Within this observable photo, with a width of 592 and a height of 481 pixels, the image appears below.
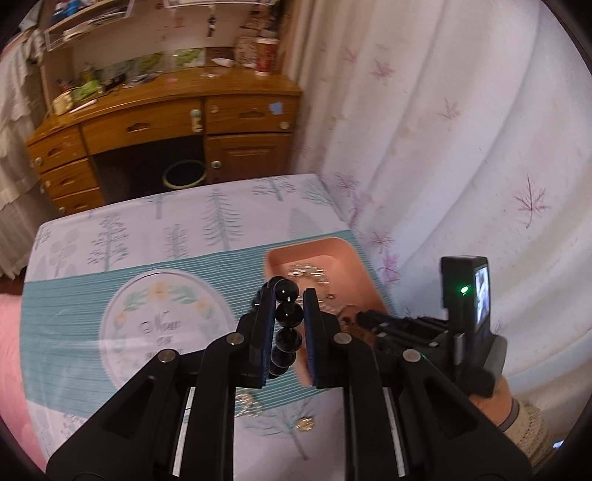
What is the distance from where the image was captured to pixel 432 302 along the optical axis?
0.36 metres

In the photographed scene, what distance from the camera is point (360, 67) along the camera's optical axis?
41.5 centimetres

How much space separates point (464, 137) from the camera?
0.871 feet

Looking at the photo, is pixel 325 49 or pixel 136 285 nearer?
pixel 136 285

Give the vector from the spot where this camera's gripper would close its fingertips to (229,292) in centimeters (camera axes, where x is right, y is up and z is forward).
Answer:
(-8.4, -4.6, 16.5)

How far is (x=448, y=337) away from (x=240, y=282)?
0.860ft

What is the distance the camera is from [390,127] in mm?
408

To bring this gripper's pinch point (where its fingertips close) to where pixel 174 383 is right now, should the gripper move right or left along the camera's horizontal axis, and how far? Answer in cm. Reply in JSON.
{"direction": "left", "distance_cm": 3.6}

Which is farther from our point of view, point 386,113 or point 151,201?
point 386,113

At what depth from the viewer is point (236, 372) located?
65mm

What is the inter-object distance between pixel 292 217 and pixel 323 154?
0.36m

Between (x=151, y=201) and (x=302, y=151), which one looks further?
(x=302, y=151)

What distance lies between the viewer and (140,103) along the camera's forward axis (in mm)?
541

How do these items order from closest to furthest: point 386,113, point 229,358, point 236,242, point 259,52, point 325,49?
point 229,358 < point 236,242 < point 386,113 < point 325,49 < point 259,52

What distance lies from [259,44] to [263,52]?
4.2cm

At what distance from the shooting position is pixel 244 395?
0.690 ft

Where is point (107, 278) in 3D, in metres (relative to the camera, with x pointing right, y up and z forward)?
(-0.284, -0.069, 0.262)

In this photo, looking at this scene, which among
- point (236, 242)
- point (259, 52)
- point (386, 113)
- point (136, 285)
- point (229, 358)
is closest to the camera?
point (229, 358)

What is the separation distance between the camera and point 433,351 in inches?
5.14

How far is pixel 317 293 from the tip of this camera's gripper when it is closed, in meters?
0.19

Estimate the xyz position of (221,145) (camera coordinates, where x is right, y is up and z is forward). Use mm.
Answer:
(-264, 337, 796)

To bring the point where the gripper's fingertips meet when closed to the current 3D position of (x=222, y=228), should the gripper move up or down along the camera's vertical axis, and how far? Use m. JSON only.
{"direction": "up", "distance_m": 0.042}

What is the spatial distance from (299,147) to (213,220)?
580mm

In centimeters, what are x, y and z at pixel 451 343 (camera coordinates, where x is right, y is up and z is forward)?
(12.0, -8.2, 12.3)

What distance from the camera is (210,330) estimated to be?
25.8 cm

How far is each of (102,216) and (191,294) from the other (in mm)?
259

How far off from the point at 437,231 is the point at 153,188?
3.275 ft
